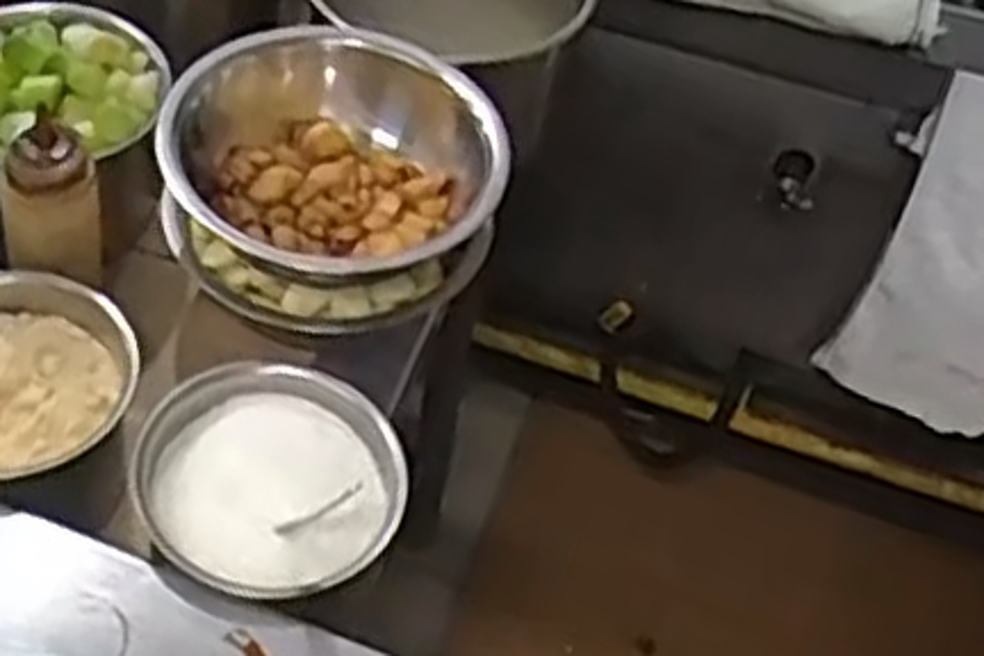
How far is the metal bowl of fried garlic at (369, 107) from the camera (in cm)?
72.8
